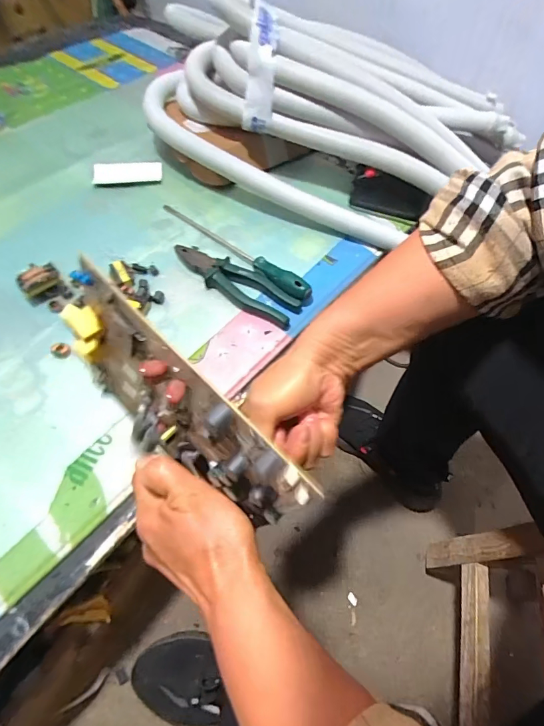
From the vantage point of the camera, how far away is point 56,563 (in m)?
0.393

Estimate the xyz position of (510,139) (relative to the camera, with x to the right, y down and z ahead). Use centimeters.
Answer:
(44.0, -41.1, 73.6)

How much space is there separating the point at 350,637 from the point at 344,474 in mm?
250

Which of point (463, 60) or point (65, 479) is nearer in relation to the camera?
point (65, 479)

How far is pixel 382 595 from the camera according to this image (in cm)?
62.6

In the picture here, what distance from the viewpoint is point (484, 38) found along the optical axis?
0.742 metres

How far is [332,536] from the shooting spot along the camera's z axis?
67.7 cm

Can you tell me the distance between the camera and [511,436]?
36.5 cm

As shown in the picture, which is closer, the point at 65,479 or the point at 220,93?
the point at 65,479

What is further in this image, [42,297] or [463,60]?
[463,60]

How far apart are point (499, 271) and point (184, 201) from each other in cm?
51.3

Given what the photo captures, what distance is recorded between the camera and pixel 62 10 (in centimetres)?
99.3

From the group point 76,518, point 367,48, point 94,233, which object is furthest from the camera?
point 367,48

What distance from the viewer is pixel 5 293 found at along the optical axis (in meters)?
0.579

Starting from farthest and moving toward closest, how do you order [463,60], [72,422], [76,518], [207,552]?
[463,60], [72,422], [76,518], [207,552]

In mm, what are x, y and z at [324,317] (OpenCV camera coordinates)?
(44, -37, 329)

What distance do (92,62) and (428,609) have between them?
4.076 feet

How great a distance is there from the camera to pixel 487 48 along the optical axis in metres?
0.757

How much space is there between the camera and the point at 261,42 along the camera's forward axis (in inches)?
21.87

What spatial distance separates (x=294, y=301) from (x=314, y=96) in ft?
0.987

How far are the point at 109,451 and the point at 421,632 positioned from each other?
1.759 feet

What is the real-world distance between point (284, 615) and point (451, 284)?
0.248 m

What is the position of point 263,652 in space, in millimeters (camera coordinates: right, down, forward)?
(-4, 148, 203)
